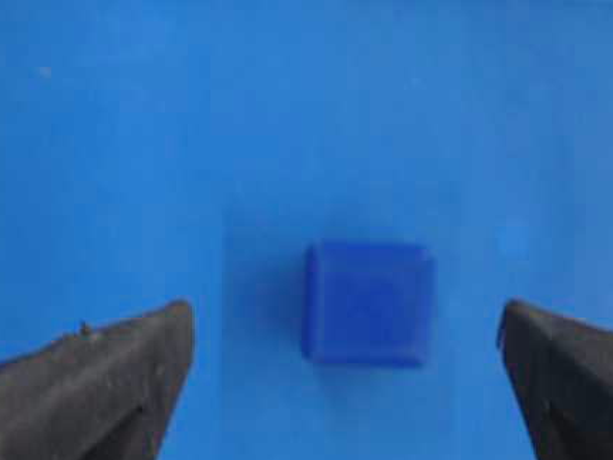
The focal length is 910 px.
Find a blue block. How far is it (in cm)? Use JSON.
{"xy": [367, 304], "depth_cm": 26.8}
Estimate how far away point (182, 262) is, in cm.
31.0
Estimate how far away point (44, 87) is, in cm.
30.8
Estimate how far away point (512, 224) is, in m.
0.31
